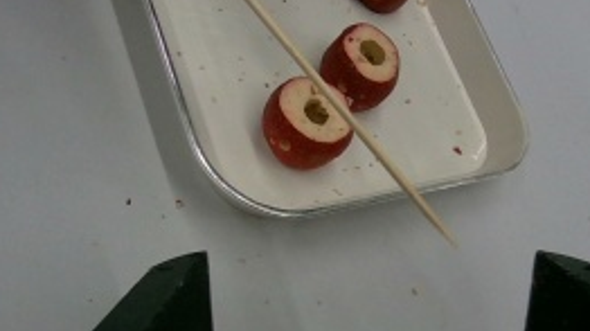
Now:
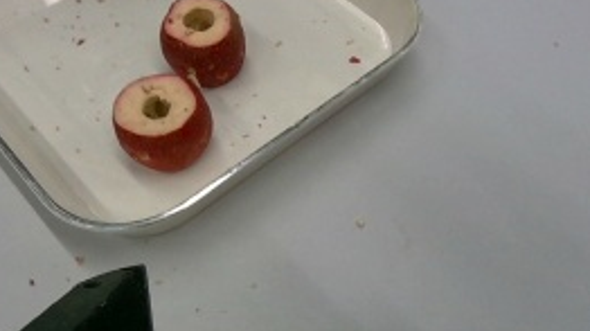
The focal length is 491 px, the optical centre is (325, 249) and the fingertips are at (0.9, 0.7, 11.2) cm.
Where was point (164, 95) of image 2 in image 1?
[325, 104]
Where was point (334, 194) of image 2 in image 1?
[404, 256]
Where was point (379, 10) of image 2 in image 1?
[491, 121]
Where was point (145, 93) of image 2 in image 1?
[311, 93]
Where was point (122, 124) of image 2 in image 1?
[284, 111]
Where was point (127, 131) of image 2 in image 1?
[286, 119]
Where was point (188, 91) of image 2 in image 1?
[346, 113]
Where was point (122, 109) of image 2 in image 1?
[288, 95]
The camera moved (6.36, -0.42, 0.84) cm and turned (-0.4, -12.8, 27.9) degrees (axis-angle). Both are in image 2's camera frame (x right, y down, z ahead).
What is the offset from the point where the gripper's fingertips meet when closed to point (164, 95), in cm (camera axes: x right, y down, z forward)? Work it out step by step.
Same point in image 1: (325, 104)
Lens distortion: small
With the camera's turn undone = (325, 104) rotated by (0.4, 12.8, -27.9) degrees = (362, 90)
Parallax in x = 362 − 164 = 198 px
Pixels from centre = 362 − 325 = 37 px
Depth = (focal length × move right − pixels from centre × move ahead) ÷ parallax = (491 × 6.36 − 37 × 0.84) ÷ 198 = (3122.76 − 31.08) ÷ 198 = 3091.68 ÷ 198 = 15.6 cm
Right of the camera = (x − centre x) × depth ÷ focal length = (164 − 325) × 15.6 ÷ 491 = -5.1 cm
Down from the camera = (y − centre y) × depth ÷ focal length = (95 − 249) × 15.6 ÷ 491 = -4.9 cm
Offset = (right, down, depth) − fingertips = (-5.1, -4.9, 15.6) − (0.9, 0.7, 11.2) = (-6.0, -5.6, 4.4) cm
Between the fingers? no
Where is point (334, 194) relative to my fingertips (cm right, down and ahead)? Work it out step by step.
Same point in image 1: (404, 256)
Lens distortion: small
With the camera's turn undone = (404, 256) rotated by (0.4, 12.8, -27.9) degrees = (511, 185)
Parallax in x = 511 − 334 = 177 px
Pixels from centre = 511 − 325 = 186 px
Depth = (focal length × move right − pixels from centre × move ahead) ÷ parallax = (491 × 6.36 − 186 × 0.84) ÷ 177 = (3122.76 − 156.24) ÷ 177 = 2966.52 ÷ 177 = 16.8 cm
Right of the camera = (x − centre x) × depth ÷ focal length = (334 − 325) × 16.8 ÷ 491 = 0.3 cm
Down from the camera = (y − centre y) × depth ÷ focal length = (194 − 249) × 16.8 ÷ 491 = -1.9 cm
Offset = (right, down, depth) − fingertips = (0.3, -1.9, 16.8) − (0.9, 0.7, 11.2) = (-0.6, -2.6, 5.6) cm
Between the fingers? no
